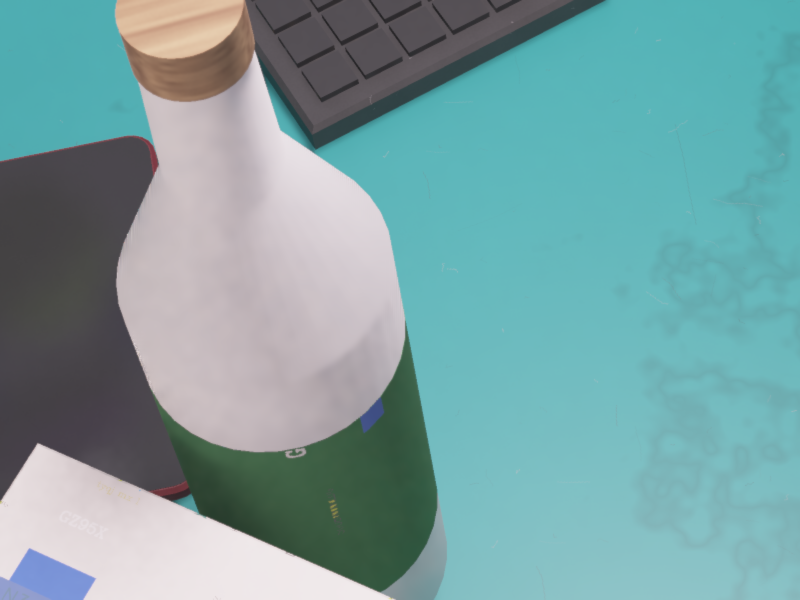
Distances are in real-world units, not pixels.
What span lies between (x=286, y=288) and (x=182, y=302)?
0.091ft

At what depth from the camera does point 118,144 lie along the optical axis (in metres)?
0.89

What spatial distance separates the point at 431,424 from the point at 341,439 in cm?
16.7

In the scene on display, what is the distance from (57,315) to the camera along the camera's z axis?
851 millimetres

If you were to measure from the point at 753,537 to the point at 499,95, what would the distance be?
0.671ft

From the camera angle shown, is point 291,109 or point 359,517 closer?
point 359,517

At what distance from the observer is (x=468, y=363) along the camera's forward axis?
2.734 feet

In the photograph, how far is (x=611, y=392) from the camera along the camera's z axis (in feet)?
2.70

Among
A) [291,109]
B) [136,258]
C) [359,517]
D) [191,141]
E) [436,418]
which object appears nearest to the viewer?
[191,141]

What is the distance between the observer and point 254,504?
683 mm

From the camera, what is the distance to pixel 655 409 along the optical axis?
0.82 m

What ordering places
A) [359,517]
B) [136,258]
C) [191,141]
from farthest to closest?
[359,517], [136,258], [191,141]

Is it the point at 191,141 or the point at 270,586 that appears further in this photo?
the point at 270,586

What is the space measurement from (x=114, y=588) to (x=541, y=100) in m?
0.32

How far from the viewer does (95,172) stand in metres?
0.88

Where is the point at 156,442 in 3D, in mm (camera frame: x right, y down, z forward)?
(-85, 50, 820)

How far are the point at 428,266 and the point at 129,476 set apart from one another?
134mm

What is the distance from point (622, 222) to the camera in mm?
857

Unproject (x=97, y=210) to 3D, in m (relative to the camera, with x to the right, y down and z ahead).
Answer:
(-0.112, -0.033, 0.873)

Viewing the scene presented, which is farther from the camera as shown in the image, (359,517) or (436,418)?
(436,418)

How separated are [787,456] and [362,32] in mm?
232

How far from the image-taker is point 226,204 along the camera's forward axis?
58.6 centimetres

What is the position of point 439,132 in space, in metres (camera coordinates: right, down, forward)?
(0.015, -0.063, 0.886)
